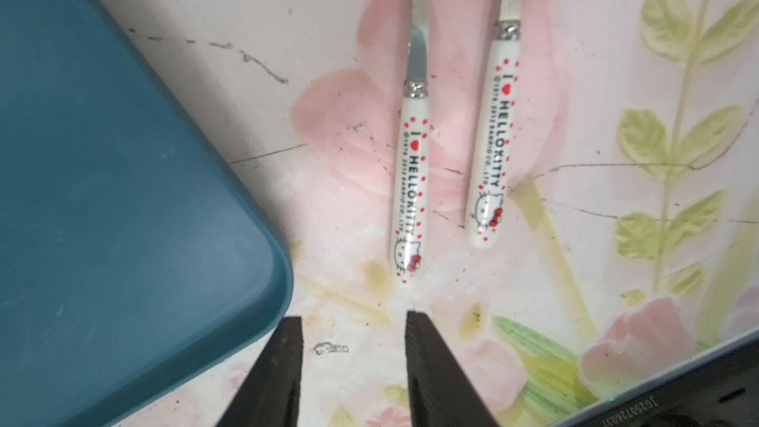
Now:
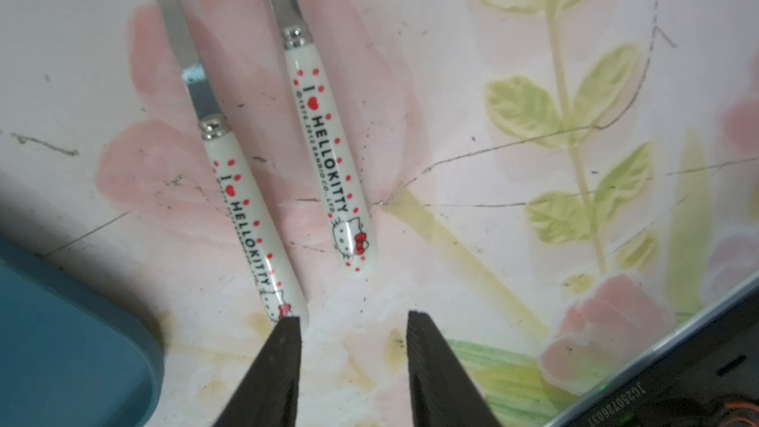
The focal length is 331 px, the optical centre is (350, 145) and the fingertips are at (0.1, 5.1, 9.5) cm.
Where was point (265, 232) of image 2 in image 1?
[425, 188]
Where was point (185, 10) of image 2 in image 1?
out of view
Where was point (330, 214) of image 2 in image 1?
[481, 186]
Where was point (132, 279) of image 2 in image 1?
[284, 205]
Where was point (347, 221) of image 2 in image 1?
[493, 195]
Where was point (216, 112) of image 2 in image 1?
[423, 77]
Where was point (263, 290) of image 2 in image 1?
[404, 238]
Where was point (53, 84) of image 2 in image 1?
[291, 19]
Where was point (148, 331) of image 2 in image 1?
[289, 254]
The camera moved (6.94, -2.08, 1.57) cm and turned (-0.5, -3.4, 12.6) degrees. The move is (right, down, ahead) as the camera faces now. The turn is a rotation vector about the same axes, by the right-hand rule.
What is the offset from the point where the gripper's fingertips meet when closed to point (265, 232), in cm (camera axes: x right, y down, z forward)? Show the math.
In image 1: (425, 188)
Lens distortion: small
With the camera's turn undone = (425, 188) rotated by (0.5, 3.4, -12.6) degrees = (453, 166)
Shift in x = 453 − 265 = 188 px
Pixels from centre = 453 − 350 = 103 px
Depth = (focal length × move right − pixels from centre × move ahead) ÷ shift = (331 × 6.94 − 103 × 1.57) ÷ 188 = (2297.14 − 161.71) ÷ 188 = 2135.43 ÷ 188 = 11.4 cm
Right of the camera ≈ -2.9 cm
Down from the camera ≈ 2.8 cm
From the fingertips = (right, down, depth) − fingertips = (-2.9, 2.8, 11.4) − (0.1, 5.1, 9.5) = (-3.0, -2.3, 1.9) cm
Between the fingers? no
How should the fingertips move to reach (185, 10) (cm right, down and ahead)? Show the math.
In image 1: out of view, so can't triangulate
Depth ≈ 9.9 cm
Right of the camera ≈ -4.9 cm
Down from the camera ≈ -3.8 cm
From the fingertips = (right, down, depth) − fingertips = (-4.9, -3.8, 9.9) − (0.1, 5.1, 9.5) = (-5.0, -8.9, 0.4) cm
Between the fingers? no
